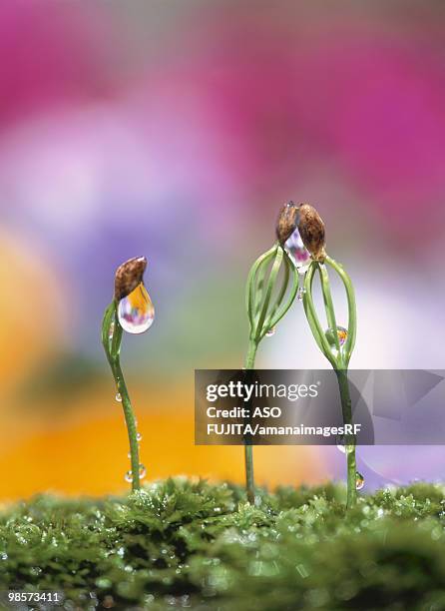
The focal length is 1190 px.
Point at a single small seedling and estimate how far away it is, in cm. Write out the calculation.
Location: (334, 332)
Edge pixels: (307, 204), (355, 500)
Size in the image = sqrt((355 - 307)**2 + (500 - 204)**2) = 300 px
Real size ~ 2.6 cm
Distance = focal length * real size / size in the image = 1190 * 2.6 / 300 = 10.3 cm
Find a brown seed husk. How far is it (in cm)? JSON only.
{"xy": [311, 231], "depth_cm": 10.2}
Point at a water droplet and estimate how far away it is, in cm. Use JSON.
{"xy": [136, 310], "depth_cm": 10.6}
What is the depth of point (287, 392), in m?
0.115
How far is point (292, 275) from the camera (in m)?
0.113
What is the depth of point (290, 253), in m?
0.109
